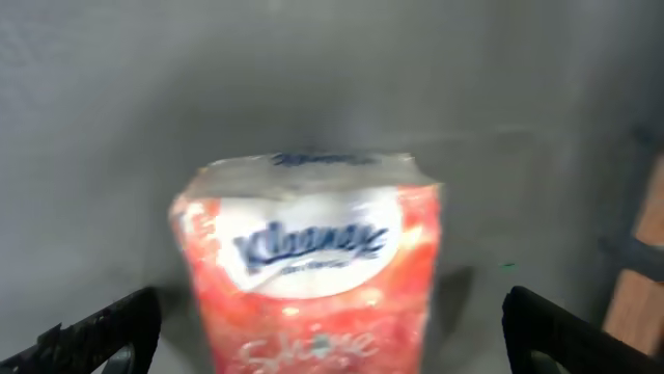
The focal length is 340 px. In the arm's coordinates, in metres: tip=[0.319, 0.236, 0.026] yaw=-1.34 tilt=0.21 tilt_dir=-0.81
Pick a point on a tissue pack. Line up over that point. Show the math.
Tissue pack: at (310, 259)
Where the gripper would land: (325, 287)
Gap right in the image: about -0.007 m
Gap up in the image: about 0.029 m
Image right, in the arm's axes = (cos(yaw), sin(yaw)) = (cos(-1.34), sin(-1.34)) = (0.229, -0.973)
Image up, in the arm's axes = (-sin(yaw), cos(yaw)) = (0.973, 0.229)
Move = gap right * image right + gap up * image up = -0.007 * (0.229, -0.973) + 0.029 * (0.973, 0.229) = (0.027, 0.013) m
New position = tip + move = (0.319, 0.236) + (0.027, 0.013) = (0.346, 0.249) m
Length of the move = sqrt(0.027^2 + 0.013^2) = 0.030 m
Lined up to begin with (within 0.02 m)? 0.030 >= 0.02, so no
